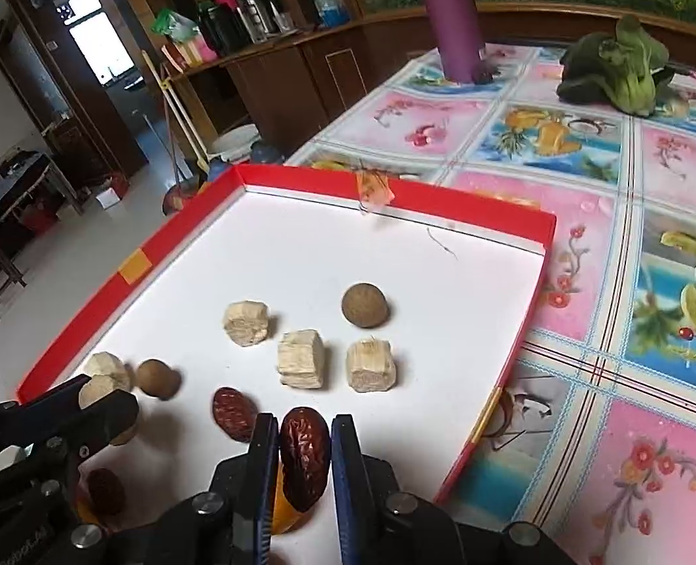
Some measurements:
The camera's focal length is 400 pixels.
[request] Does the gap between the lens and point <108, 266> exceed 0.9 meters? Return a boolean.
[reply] true
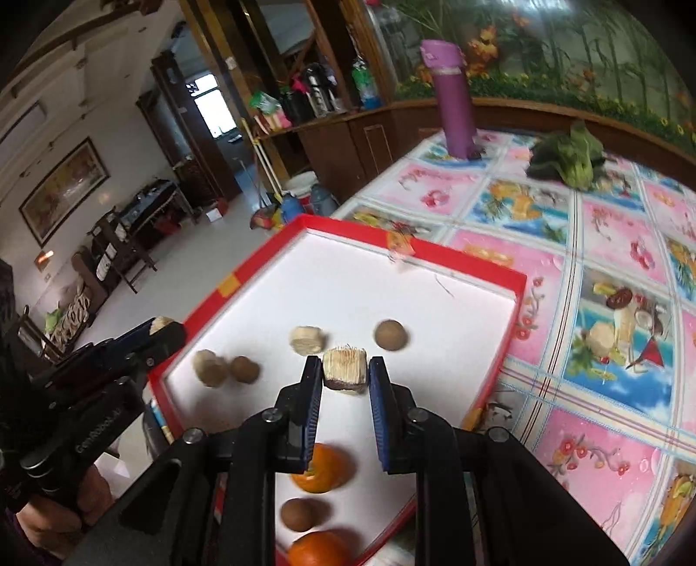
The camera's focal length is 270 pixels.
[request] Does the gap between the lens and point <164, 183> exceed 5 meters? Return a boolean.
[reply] false
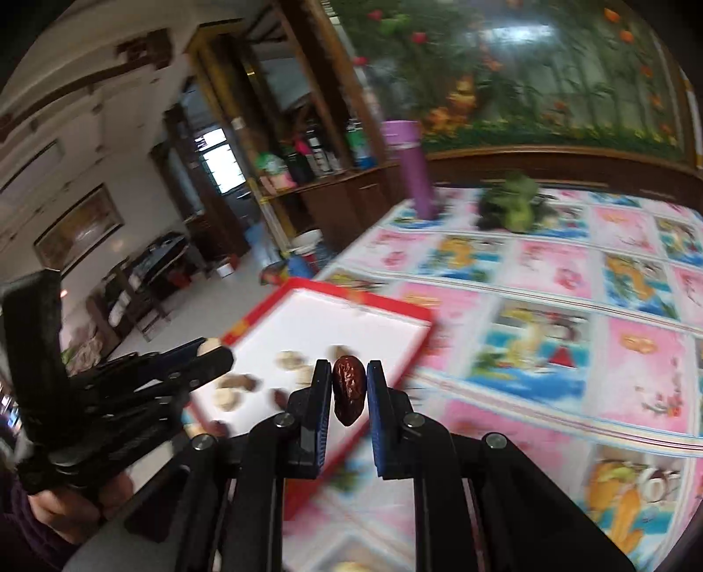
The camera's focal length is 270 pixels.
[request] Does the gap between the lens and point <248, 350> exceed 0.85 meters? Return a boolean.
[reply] false
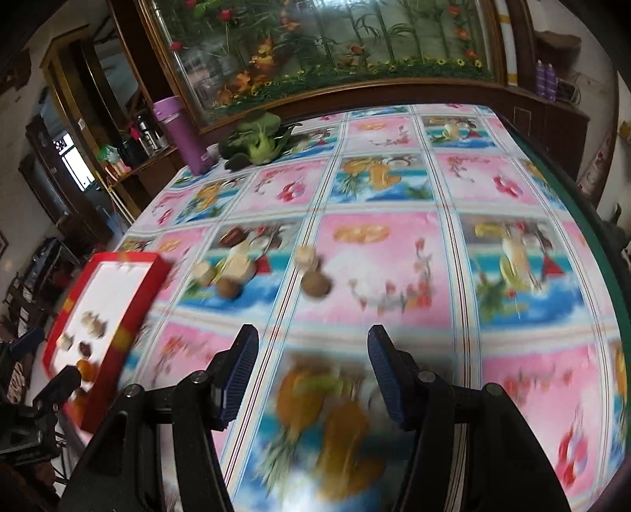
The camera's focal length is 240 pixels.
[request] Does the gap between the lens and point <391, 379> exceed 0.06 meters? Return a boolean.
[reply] true
